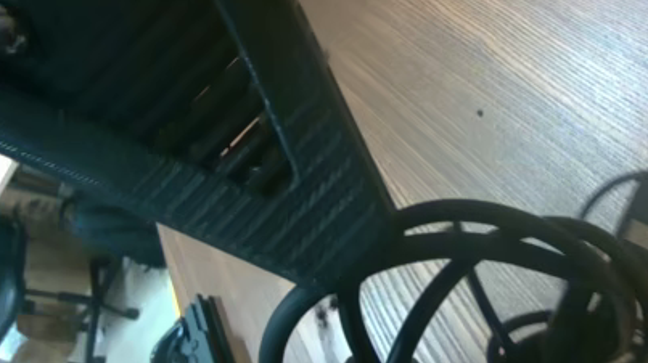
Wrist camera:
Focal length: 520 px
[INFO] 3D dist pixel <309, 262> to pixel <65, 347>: 2.75 metres.
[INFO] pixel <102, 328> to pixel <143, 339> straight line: 0.39 metres.
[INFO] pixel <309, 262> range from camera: 0.08 metres.
